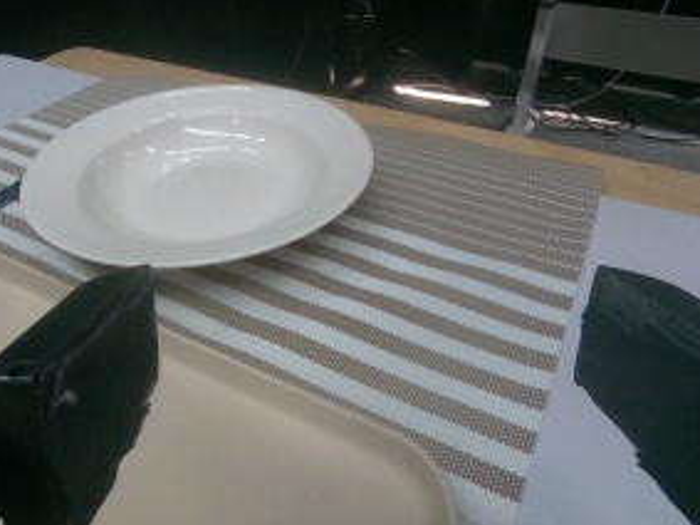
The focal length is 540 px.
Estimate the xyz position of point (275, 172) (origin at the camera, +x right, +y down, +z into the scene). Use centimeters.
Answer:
(-5.1, -6.2, 36.6)

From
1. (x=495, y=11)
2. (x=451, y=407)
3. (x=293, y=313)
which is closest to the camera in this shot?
(x=451, y=407)

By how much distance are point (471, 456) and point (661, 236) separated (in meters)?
0.202

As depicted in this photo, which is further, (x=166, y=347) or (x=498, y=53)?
(x=498, y=53)

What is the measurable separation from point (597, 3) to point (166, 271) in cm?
167.5

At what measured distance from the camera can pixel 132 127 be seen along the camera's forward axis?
375mm

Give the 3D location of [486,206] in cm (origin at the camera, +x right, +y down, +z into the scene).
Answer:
(8.7, -3.6, 35.5)

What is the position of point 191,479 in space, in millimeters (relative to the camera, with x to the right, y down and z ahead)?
(-63, 85, 207)

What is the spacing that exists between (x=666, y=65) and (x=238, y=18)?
1.148 m

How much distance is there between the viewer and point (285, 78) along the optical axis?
1.606 m

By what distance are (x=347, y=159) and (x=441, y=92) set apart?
175.4cm

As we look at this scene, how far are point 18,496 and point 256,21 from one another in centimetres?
159.1

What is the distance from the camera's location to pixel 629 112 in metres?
1.871

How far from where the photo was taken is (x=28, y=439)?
5.9cm

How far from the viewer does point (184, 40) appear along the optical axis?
1427mm

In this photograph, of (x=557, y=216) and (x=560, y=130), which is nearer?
(x=557, y=216)

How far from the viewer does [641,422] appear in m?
0.081

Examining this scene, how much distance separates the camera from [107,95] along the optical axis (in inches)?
18.96

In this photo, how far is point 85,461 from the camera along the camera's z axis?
0.217 feet

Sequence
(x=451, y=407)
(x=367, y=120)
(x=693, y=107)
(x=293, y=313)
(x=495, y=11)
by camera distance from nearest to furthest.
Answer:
(x=451, y=407) → (x=293, y=313) → (x=367, y=120) → (x=495, y=11) → (x=693, y=107)

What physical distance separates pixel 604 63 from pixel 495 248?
1484 mm

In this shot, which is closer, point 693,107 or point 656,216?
point 656,216

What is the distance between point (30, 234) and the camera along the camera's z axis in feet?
1.062
